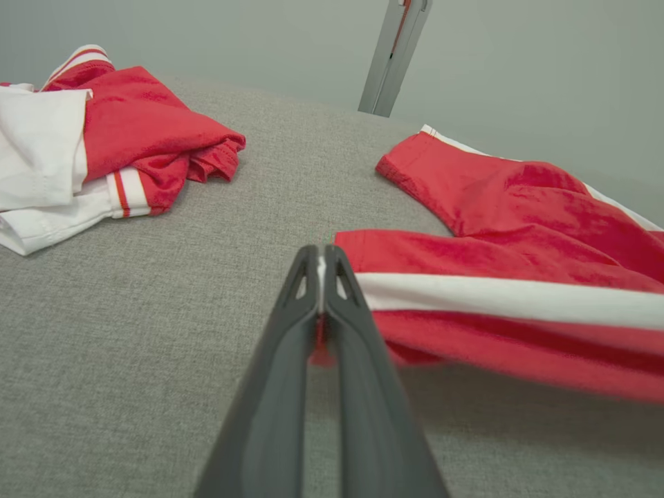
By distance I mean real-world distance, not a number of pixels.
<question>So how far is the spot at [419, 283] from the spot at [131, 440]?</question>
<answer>~12.4 centimeters</answer>
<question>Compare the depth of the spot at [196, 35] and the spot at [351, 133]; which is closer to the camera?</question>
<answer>the spot at [351, 133]</answer>
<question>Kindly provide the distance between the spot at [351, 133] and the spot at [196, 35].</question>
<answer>~48.3 centimeters</answer>
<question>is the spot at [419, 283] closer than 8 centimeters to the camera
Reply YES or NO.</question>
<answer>NO</answer>
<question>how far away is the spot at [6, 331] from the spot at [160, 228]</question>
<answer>~8.6 centimeters</answer>
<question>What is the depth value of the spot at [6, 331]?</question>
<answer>~13.5 centimeters</answer>
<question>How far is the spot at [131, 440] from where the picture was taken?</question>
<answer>~12.6 centimeters</answer>
